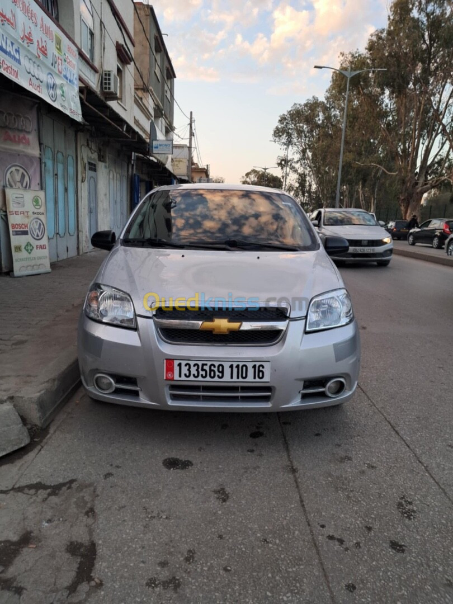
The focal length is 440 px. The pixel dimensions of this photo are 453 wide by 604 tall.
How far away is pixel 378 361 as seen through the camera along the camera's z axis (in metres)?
4.51

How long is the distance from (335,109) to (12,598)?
45.9 m

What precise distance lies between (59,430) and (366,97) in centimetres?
3449

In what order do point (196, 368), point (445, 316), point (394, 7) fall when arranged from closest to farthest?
point (196, 368), point (445, 316), point (394, 7)

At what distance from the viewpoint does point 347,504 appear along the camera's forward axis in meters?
2.25

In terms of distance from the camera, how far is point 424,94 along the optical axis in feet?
91.0

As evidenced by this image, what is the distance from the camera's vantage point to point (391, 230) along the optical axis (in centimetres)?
3152

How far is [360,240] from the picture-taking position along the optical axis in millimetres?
11930

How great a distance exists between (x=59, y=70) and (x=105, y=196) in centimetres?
666

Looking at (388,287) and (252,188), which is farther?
(388,287)

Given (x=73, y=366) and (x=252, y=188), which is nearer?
(x=73, y=366)

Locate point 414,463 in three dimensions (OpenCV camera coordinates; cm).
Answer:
(112, 96, 263)

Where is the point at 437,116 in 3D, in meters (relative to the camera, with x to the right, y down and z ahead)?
(12.89, -11.32, 27.05)

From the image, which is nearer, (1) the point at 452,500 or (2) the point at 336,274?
(1) the point at 452,500

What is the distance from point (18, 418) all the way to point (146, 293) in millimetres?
1145

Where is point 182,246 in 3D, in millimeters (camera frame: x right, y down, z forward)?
(-344, -431, 3428)

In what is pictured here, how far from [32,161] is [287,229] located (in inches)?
259

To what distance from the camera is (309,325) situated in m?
2.65

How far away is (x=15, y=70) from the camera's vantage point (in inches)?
233

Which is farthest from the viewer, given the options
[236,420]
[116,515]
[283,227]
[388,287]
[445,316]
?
[388,287]

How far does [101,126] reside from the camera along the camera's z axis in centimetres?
1134

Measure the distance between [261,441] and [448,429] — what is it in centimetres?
134

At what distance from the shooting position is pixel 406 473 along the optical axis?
99.7 inches
